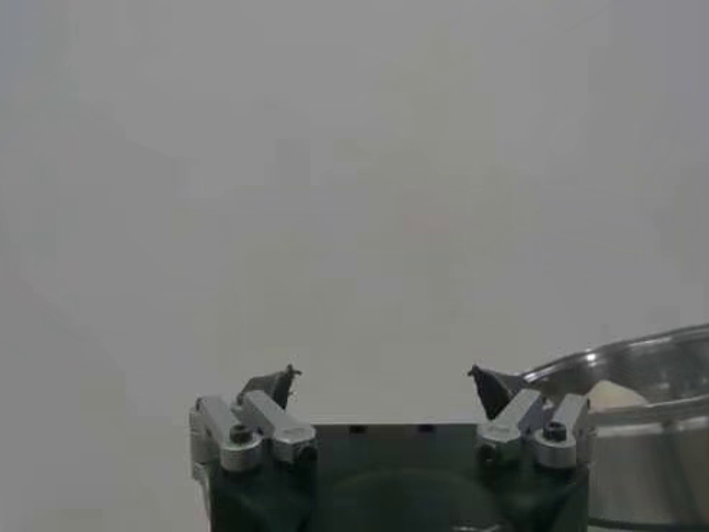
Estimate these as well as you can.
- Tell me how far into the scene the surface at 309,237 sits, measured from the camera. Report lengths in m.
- The depth is 0.636 m.
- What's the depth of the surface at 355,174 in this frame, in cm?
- Its depth is about 64.3 cm.
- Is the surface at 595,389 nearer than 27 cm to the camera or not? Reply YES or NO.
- NO
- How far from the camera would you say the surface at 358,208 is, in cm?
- I'd say 64.3 cm.
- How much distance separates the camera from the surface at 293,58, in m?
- 0.631 m or so.
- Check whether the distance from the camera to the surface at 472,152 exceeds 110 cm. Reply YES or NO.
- NO
